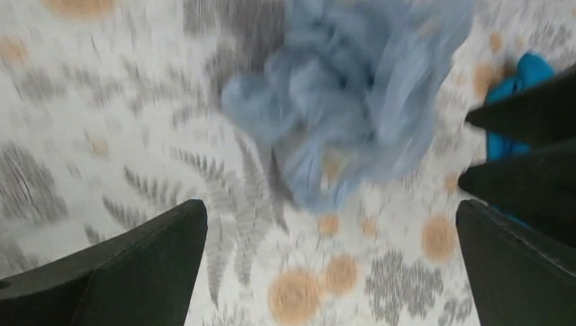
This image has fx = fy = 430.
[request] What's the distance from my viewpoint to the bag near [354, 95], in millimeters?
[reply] About 255 mm
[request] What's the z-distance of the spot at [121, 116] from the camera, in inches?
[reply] About 10.5 in
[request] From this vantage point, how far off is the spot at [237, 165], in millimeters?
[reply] About 296 mm
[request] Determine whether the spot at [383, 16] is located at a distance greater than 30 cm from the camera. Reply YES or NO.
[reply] NO
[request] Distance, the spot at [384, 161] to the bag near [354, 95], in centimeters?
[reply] About 4.4 cm
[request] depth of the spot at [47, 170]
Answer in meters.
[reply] About 0.248 m
